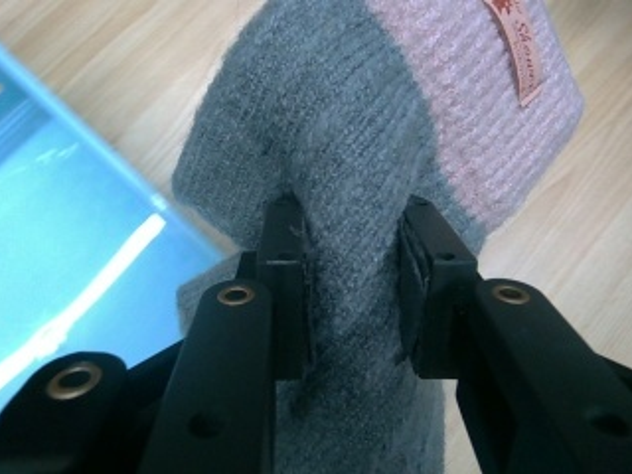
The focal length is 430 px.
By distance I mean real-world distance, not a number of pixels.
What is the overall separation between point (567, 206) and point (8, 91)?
0.36 metres

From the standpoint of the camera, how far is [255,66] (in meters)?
0.10

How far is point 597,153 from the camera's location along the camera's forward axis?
11.05 inches

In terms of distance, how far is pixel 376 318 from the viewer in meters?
0.09

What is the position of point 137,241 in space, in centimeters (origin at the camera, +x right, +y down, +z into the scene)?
(-11.1, 0.3, 26.6)

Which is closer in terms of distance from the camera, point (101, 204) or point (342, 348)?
point (342, 348)

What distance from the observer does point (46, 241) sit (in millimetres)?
264

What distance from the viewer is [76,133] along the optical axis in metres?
0.28

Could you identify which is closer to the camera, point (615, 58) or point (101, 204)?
point (101, 204)

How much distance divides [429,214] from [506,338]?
3.9cm

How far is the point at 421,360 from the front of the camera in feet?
0.28

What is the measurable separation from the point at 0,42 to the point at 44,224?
13.6 centimetres

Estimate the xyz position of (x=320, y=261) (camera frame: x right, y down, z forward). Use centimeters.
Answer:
(0.1, 0.5, 9.4)

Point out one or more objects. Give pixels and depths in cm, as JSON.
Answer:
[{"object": "sock", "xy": [364, 119], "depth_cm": 9.5}, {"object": "basket", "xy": [6, 245], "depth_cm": 26.3}]

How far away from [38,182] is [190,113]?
10.5 cm

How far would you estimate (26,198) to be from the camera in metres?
0.27

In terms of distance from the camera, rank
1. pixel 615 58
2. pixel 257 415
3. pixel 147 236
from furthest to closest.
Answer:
pixel 615 58 → pixel 147 236 → pixel 257 415

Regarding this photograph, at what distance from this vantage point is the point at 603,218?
0.896 feet
